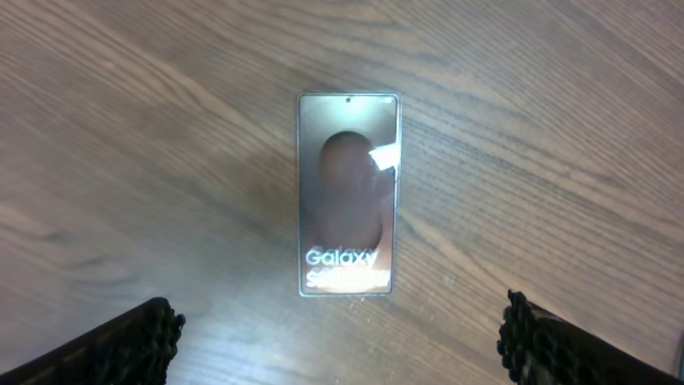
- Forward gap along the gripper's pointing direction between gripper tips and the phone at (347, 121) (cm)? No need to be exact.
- About 20 cm
